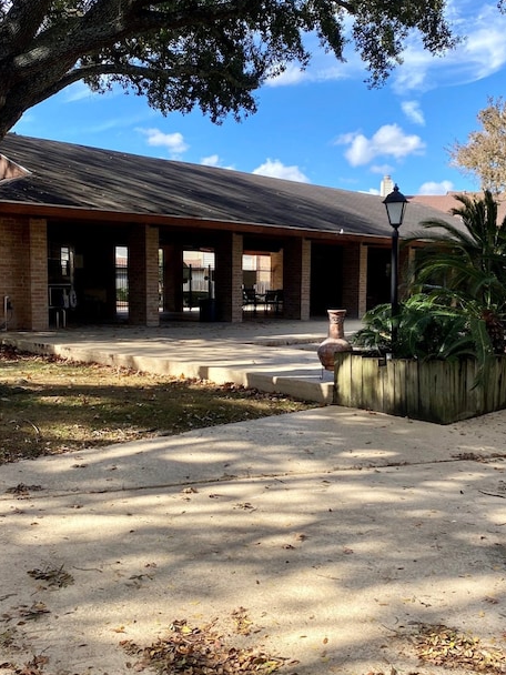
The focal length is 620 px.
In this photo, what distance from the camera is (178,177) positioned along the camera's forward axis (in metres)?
18.7

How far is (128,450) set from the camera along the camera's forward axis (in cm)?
533

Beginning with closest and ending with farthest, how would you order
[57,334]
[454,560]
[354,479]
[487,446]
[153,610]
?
1. [153,610]
2. [454,560]
3. [354,479]
4. [487,446]
5. [57,334]

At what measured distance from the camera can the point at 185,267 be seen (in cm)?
2231

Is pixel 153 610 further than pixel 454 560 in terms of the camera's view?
No

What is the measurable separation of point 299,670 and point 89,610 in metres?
1.00

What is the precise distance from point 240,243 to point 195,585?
1458 centimetres

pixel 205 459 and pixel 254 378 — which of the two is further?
pixel 254 378

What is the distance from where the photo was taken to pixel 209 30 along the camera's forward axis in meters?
10.0

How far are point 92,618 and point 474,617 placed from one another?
1.67 metres

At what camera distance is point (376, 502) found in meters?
4.15

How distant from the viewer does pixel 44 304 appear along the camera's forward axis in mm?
13651

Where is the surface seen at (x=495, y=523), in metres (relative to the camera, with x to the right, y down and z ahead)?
(1.52, 1.16, 3.77)

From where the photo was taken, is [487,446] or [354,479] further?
[487,446]

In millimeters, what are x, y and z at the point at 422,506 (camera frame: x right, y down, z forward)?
(1134, 1134, 4070)

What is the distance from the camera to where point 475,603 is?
9.14 feet

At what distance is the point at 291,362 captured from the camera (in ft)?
32.3

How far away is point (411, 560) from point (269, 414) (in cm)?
367

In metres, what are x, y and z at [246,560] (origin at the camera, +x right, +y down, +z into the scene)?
(-0.03, 1.18, 3.25)

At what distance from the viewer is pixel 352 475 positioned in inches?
187

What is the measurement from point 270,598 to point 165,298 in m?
19.3

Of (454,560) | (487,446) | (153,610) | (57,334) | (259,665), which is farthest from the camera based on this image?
(57,334)

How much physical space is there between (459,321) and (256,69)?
625 cm
